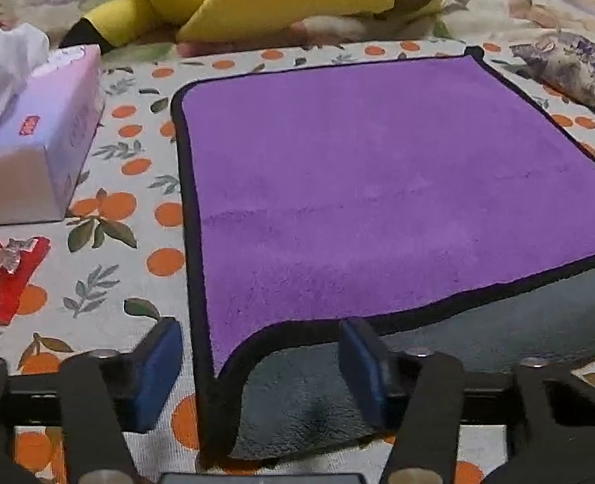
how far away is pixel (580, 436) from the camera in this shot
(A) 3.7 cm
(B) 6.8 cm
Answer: (B)
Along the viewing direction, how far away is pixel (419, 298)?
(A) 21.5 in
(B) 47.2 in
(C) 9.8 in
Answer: (C)
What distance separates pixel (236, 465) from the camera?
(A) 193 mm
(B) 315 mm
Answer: (A)
